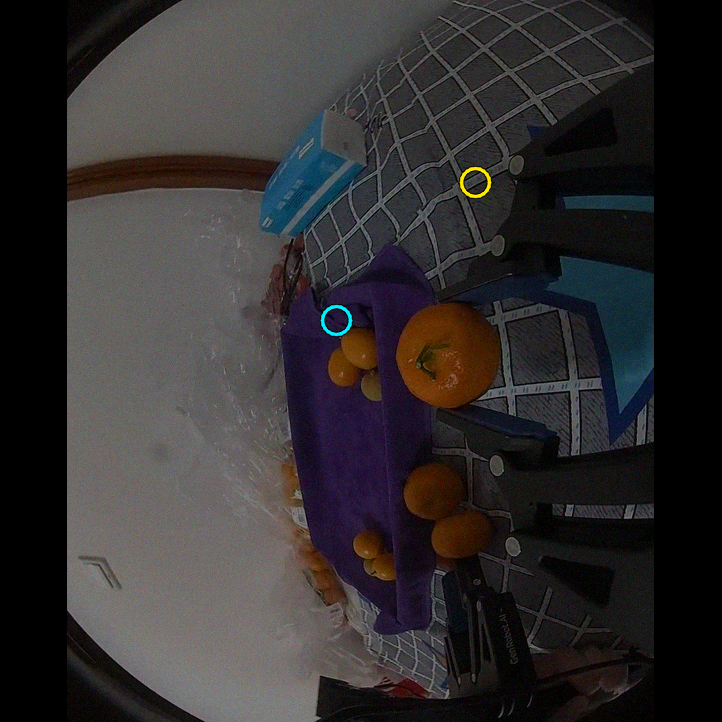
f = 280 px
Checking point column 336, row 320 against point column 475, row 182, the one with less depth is point column 475, row 182.
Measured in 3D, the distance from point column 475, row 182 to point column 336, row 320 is 16.7 cm.
